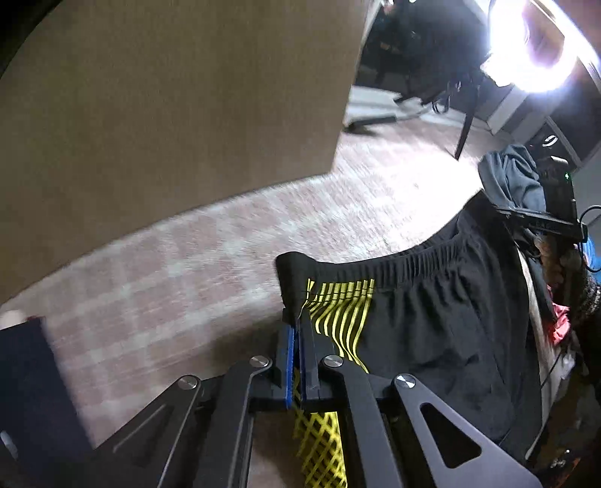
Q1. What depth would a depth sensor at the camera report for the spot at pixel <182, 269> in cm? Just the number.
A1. 16.0

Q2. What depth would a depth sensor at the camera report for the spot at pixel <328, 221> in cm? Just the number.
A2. 20.6

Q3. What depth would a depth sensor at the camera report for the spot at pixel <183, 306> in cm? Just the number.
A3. 15.0

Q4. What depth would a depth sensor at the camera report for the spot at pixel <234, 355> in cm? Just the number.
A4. 14.7

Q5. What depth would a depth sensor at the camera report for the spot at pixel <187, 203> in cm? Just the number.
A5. 19.0

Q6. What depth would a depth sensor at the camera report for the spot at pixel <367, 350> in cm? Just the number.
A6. 14.7

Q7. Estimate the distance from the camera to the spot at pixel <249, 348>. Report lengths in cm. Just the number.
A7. 15.1

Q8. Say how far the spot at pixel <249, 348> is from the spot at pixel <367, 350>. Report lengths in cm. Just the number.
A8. 8.3

